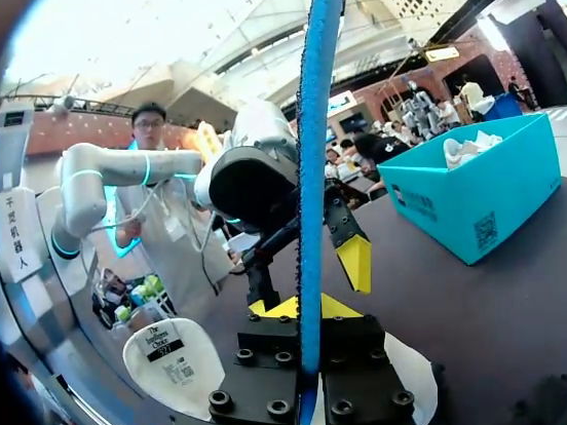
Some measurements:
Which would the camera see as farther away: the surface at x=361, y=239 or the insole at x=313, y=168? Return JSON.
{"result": "surface at x=361, y=239"}
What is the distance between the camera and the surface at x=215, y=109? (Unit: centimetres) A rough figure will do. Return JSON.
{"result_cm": 578}
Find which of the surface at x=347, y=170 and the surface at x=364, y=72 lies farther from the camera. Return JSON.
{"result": "surface at x=364, y=72"}
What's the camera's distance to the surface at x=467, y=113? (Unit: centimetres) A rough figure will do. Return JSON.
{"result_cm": 320}
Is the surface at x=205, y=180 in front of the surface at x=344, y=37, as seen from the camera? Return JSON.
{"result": true}
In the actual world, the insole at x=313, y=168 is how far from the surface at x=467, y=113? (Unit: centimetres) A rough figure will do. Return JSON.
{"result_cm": 567}
